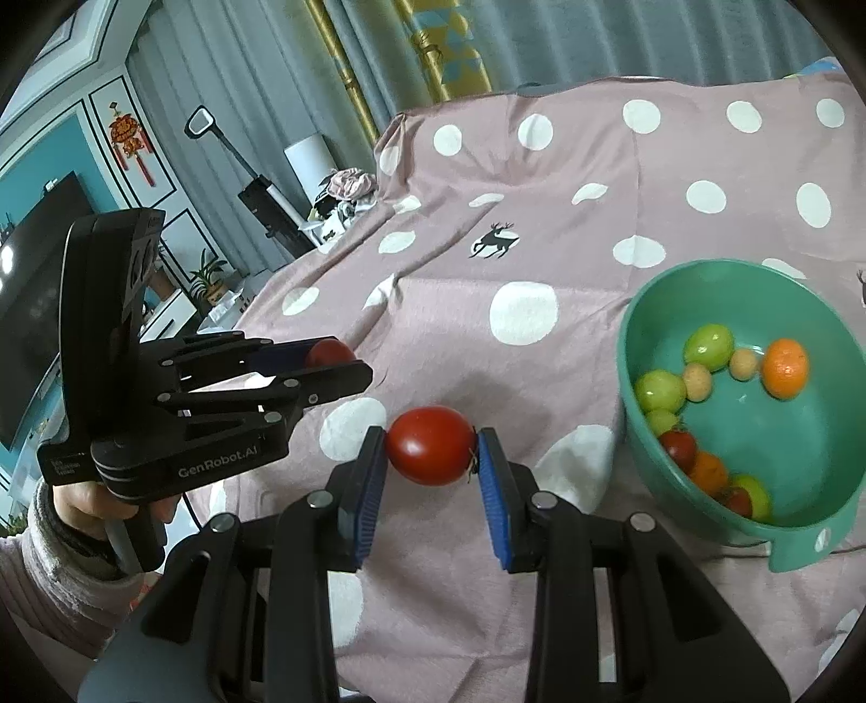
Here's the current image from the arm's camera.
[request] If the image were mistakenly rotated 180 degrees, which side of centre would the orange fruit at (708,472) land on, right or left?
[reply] left
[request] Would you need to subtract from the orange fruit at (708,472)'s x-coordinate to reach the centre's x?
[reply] yes
